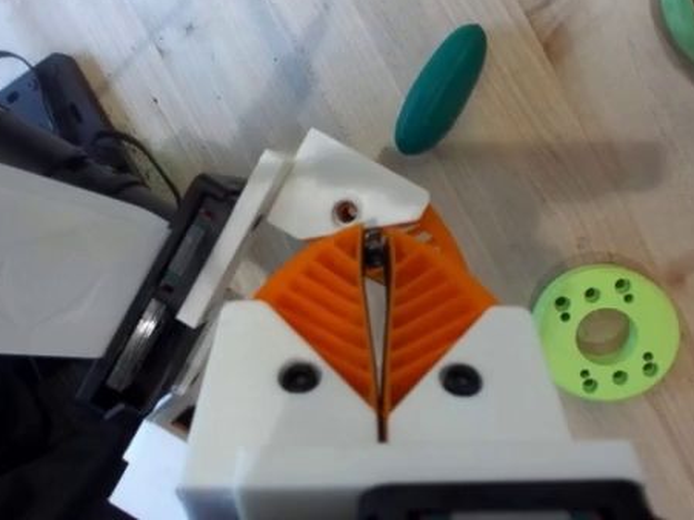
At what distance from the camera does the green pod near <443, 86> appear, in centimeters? 34 centimeters
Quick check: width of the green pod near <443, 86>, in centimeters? 3 centimeters
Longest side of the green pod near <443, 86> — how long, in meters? 0.09 meters
